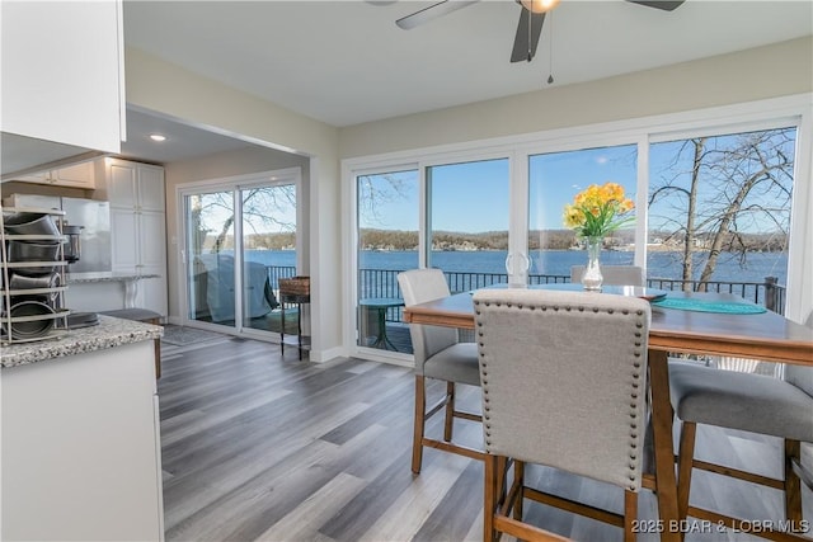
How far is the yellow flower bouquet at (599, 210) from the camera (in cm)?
171.4
